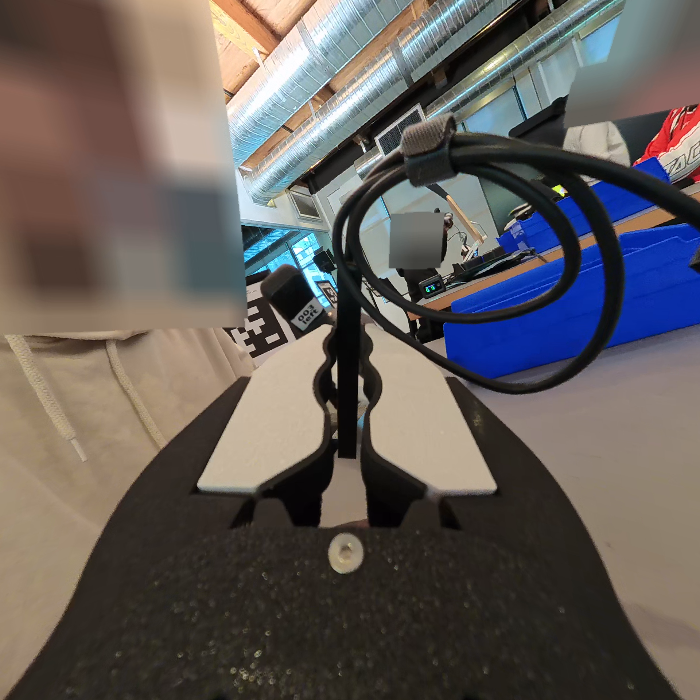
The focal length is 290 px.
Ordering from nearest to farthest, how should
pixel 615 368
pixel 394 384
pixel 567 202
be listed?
pixel 394 384 → pixel 615 368 → pixel 567 202

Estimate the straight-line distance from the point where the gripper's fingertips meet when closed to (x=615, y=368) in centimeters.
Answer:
33.3

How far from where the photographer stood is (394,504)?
0.07 meters

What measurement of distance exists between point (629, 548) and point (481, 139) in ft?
0.69

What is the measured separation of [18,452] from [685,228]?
68.6 cm

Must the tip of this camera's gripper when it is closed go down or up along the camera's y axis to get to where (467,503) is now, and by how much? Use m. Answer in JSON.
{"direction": "down", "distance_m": 0.041}

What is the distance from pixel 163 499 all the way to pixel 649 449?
28.7 centimetres

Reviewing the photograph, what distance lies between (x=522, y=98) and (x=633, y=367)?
5393mm

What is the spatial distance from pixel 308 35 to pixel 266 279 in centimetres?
298.9

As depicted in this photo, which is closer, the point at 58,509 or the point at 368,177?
the point at 368,177

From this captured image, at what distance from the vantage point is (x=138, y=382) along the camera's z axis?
0.33 m

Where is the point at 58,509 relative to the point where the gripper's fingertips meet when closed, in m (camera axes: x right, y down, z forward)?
(-0.233, 0.137, 0.092)

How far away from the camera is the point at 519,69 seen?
11.654ft

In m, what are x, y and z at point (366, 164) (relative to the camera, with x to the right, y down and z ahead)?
(0.243, -2.661, 4.215)

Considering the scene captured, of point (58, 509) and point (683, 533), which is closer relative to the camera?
point (683, 533)

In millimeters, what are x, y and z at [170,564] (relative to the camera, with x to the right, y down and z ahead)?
(-29, 35, 48)

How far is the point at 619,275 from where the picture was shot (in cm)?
7.7

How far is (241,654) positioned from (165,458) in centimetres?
4.4

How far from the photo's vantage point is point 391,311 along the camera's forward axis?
144.93 inches

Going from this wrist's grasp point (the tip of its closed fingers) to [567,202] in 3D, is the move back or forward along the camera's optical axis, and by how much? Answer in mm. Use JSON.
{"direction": "forward", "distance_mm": 562}

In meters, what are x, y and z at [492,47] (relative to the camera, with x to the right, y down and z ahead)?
(1.761, -3.732, 3.624)

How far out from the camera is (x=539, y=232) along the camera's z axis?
2.554 feet

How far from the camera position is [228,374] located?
444mm

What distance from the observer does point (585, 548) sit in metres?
0.05

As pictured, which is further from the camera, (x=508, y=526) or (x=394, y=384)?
(x=394, y=384)

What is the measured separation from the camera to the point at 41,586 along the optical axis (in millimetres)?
210

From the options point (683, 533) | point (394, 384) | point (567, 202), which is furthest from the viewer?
point (567, 202)
